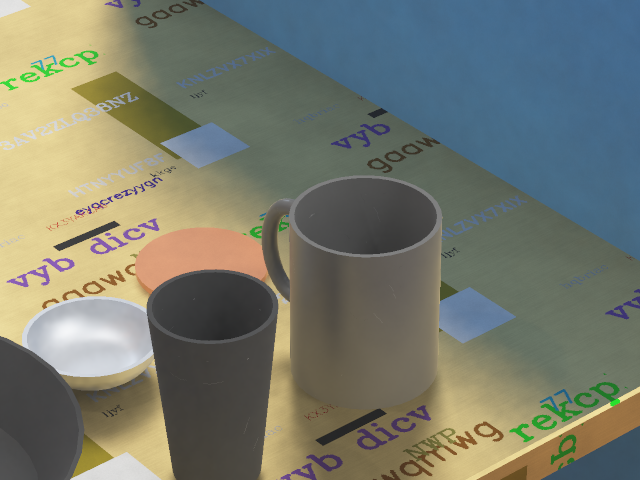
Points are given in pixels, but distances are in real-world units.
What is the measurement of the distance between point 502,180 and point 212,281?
1.147 feet

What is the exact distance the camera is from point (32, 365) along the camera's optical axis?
1.496m

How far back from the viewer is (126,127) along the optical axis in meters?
1.803

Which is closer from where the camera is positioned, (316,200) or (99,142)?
(316,200)

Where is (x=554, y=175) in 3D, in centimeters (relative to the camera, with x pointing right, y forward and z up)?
(15.3, 169.9, 4.2)

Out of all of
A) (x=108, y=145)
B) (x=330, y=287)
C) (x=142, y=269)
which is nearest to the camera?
(x=330, y=287)

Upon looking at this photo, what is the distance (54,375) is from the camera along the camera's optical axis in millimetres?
1481

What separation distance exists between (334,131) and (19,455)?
41.2 centimetres

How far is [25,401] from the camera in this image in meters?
1.496

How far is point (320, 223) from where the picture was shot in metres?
1.549

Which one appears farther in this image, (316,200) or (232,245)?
(232,245)

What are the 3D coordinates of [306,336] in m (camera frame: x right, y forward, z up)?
(-0.008, 1.520, -0.056)

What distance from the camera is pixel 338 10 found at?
1.824 m

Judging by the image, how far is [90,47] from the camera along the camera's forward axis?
1.900 meters

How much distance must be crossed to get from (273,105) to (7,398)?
401 mm

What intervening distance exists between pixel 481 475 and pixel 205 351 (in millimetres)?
190

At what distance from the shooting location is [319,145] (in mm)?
1782
